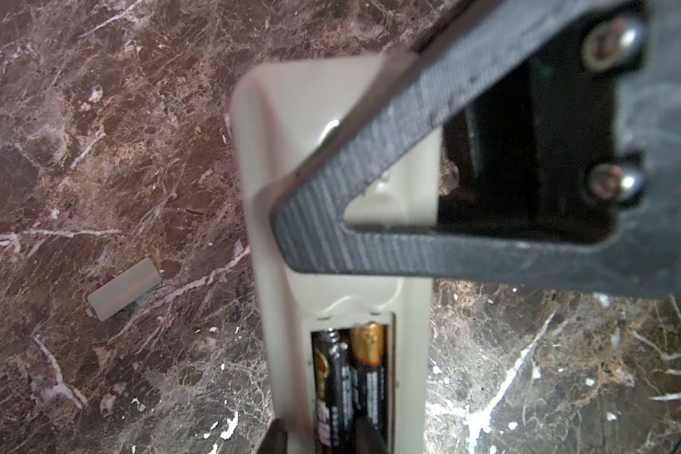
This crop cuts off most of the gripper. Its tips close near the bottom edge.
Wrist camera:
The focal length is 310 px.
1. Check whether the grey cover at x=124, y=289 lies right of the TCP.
No
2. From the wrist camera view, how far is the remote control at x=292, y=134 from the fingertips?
8.1 cm
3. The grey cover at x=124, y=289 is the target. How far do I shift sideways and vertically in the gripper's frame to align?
15.7 cm to the left and 5.0 cm down
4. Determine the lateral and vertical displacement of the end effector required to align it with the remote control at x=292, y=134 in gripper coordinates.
0.4 cm to the left and 8.0 cm up
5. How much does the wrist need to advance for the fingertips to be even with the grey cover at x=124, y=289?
15.9 cm
